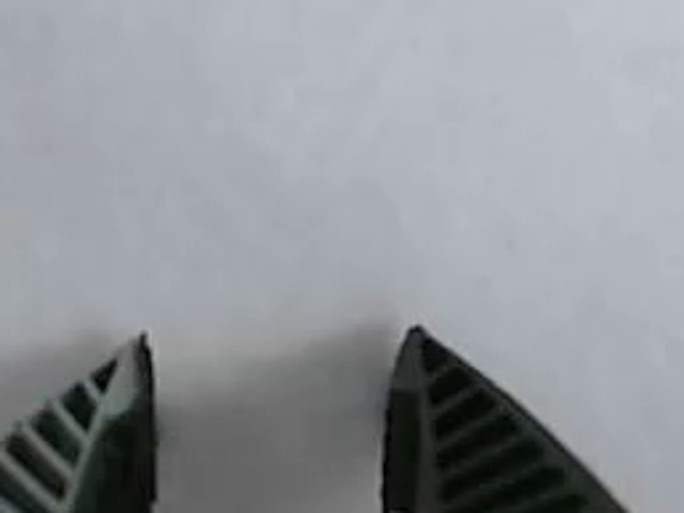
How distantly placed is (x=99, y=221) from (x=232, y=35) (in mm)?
26

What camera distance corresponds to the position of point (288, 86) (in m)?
0.138

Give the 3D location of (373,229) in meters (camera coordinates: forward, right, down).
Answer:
(0.140, 0.004, -0.003)

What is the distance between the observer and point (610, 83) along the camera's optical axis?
0.146 m

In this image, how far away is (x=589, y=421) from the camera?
14.5 centimetres

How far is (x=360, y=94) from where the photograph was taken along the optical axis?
0.139 meters

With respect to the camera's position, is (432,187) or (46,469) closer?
(46,469)

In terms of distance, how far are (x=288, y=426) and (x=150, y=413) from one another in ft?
0.066

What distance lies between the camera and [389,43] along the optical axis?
140 mm

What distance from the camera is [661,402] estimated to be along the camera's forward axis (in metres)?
0.147

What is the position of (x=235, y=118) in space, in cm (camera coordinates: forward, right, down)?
(13.6, -1.2, -1.6)

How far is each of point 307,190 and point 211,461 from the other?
0.032 metres

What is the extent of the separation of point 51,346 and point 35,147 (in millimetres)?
22

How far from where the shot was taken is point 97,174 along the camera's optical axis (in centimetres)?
13.3

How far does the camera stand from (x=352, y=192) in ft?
0.457

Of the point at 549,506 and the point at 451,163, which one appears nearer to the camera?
the point at 549,506

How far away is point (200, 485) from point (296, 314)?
2.2 centimetres

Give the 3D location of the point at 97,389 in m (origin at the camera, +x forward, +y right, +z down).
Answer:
(0.117, -0.024, 0.013)

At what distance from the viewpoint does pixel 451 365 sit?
0.396 ft

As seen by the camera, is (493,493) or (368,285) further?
(368,285)
